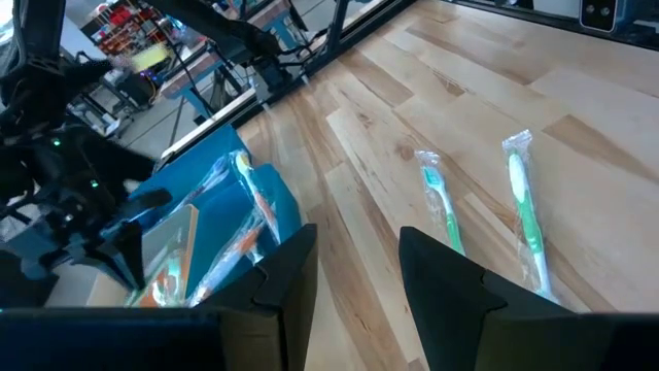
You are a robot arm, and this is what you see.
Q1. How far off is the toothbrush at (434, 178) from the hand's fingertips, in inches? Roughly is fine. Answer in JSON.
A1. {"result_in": 11}

